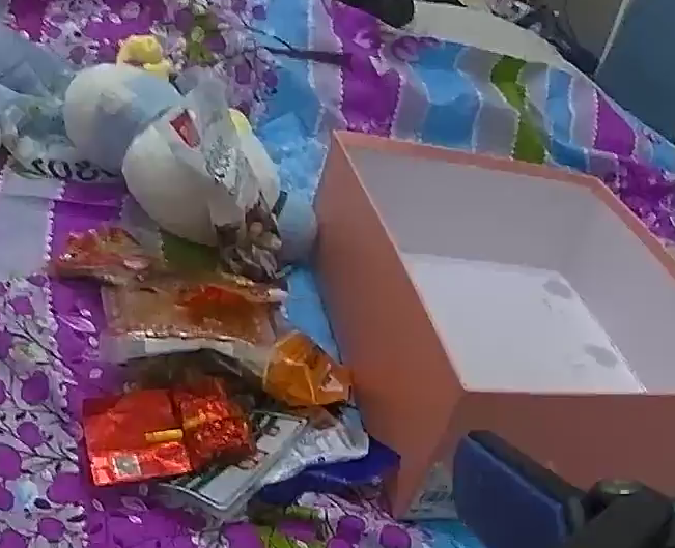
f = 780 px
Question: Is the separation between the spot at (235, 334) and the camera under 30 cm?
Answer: No

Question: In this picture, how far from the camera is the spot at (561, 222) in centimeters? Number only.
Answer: 81.4

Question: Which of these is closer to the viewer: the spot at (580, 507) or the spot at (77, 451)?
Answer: spot at (580, 507)

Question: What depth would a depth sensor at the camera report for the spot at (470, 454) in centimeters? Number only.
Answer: 14.2

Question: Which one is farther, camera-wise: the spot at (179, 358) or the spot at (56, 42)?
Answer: spot at (56, 42)

